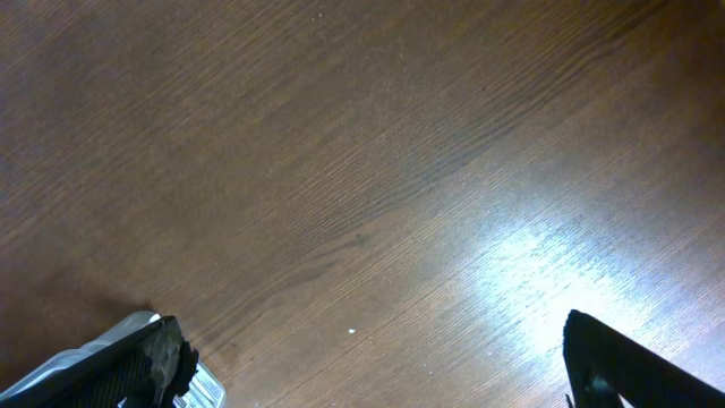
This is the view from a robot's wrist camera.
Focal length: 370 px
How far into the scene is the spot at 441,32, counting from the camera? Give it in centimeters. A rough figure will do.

31 centimeters

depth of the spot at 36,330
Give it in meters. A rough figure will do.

0.31 meters

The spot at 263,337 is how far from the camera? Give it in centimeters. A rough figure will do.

32 centimeters

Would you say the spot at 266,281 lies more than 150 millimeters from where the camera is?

Yes

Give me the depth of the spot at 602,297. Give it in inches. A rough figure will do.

14 inches

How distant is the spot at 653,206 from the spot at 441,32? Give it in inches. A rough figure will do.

10 inches

